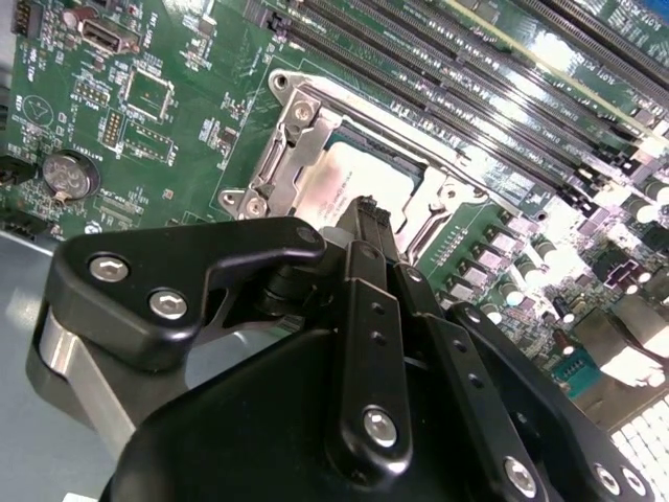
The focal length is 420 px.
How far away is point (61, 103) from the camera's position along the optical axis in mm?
167

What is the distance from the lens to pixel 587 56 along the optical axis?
0.490 feet

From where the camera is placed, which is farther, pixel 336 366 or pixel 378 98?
pixel 378 98

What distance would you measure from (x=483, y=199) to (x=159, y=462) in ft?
0.53

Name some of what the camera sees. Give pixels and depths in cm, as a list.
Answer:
- cpu cover (284, 158): 16.8 cm

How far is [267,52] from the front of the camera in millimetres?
154

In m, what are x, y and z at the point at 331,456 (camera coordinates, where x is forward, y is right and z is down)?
(0.061, 0.000, 0.031)

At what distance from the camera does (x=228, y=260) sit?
3.53 inches

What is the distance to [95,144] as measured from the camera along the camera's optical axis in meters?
0.17

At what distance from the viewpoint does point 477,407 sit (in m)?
0.08

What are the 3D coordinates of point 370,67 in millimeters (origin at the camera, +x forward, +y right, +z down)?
(153, 14, -67)

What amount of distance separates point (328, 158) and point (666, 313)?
16.5 centimetres

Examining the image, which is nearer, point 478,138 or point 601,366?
point 478,138

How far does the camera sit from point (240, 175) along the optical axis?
179 mm

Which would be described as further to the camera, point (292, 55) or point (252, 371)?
point (292, 55)

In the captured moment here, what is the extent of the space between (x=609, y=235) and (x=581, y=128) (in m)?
0.06

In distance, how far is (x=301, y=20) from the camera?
5.73 inches

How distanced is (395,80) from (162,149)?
0.10m
